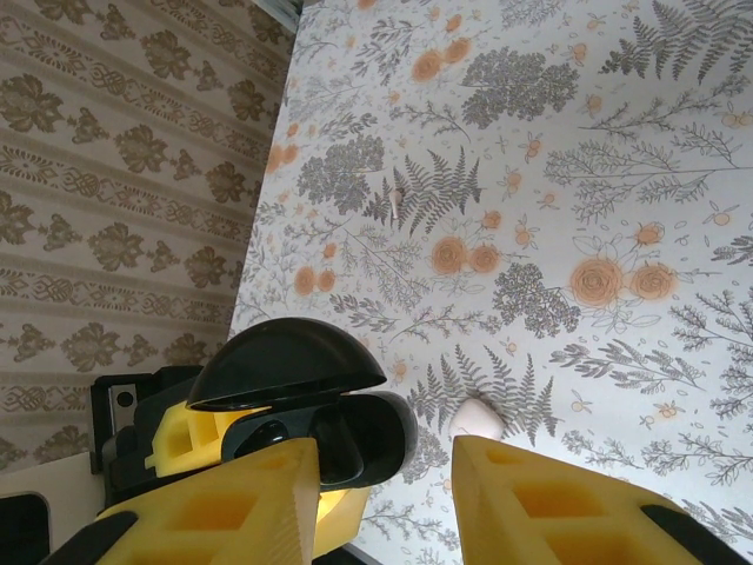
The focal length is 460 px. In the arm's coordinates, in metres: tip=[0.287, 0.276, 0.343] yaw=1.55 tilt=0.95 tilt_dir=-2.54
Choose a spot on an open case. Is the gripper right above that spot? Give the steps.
Open case: at (353, 436)
Going straight down, the gripper lands at: (659, 423)
Gap right in the picture ≈ -0.013 m
Gap up in the picture ≈ 0.004 m
Picture right, in the arm's axes = (cos(yaw), sin(yaw)) = (cos(1.55), sin(1.55)) = (0.021, 1.000)
Picture up, in the arm's axes = (-sin(yaw), cos(yaw)) = (-1.000, 0.021)
Move = gap right × picture right + gap up × picture up = -0.013 × (0.021, 1.000) + 0.004 × (-1.000, 0.021) = (-0.004, -0.013) m
New position = tip + move = (0.287, 0.276) + (-0.004, -0.013) = (0.283, 0.263) m
Length of the move = √((-0.004)² + (-0.013)²) = 0.014 m
Lined up (within 0.02 m)? 0.014 < 0.02, so yes
